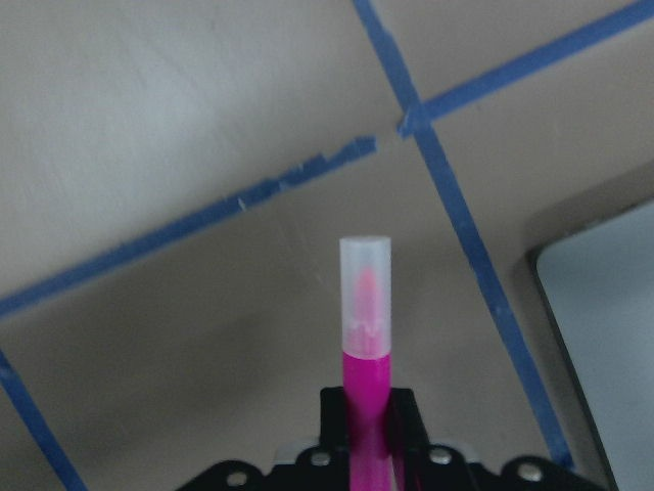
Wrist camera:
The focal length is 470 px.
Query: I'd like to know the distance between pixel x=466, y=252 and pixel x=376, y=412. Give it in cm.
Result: Just about 11.7 centimeters.
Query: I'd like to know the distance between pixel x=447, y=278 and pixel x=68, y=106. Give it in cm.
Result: Just about 19.7 centimeters.
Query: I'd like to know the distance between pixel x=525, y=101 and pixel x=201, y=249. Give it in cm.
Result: Just about 16.9 centimeters.
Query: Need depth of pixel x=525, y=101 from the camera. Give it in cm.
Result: Its depth is about 22.0 centimeters.
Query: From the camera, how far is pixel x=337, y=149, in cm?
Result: The depth is 22.4 centimeters.
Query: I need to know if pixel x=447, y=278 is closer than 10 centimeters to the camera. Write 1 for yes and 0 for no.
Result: 0
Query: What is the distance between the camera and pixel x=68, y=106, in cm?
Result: The camera is 22.0 centimeters from pixel x=68, y=106.
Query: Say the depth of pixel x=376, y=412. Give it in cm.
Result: About 14.0 centimeters from the camera.
